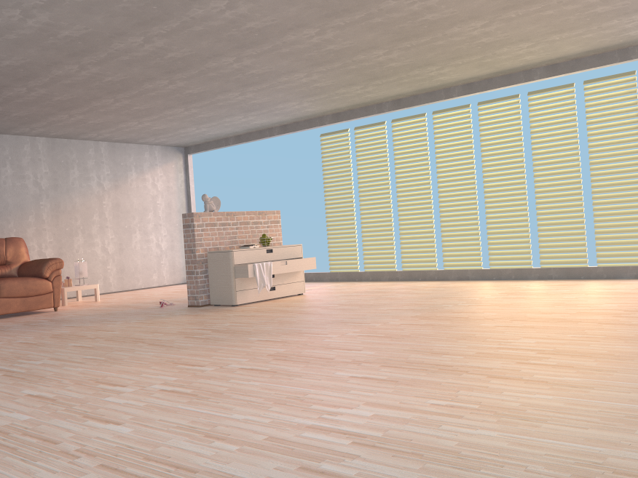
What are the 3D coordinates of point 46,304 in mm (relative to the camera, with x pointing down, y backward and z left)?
(792, -7770, 3296)

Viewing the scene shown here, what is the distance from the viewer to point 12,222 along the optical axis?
923cm

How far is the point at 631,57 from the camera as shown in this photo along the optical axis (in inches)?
271

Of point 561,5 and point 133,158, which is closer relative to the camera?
point 561,5

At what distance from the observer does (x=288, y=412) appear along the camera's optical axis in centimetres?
262

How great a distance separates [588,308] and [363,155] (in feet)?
15.6

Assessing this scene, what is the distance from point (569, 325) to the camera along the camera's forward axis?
4266mm

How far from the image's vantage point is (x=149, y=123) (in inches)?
361

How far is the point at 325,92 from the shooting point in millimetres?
7966

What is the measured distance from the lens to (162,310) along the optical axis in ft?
23.4

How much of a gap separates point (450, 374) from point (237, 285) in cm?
416

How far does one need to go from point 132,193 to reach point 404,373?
8533mm

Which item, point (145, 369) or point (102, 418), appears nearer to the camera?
point (102, 418)

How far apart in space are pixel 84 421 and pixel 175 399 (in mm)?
419

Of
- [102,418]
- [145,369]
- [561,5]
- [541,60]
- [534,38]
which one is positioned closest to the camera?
[102,418]

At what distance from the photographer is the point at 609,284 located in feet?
21.8

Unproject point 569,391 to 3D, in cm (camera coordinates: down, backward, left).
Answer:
(62, -266, -102)

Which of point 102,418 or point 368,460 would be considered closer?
point 368,460

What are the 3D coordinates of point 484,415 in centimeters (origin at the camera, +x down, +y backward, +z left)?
(65, -241, -61)

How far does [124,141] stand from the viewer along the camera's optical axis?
10559 mm

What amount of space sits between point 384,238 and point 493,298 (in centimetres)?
312

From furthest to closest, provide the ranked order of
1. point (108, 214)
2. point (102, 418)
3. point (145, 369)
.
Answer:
point (108, 214) > point (145, 369) > point (102, 418)

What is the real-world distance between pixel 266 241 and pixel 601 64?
4216 millimetres
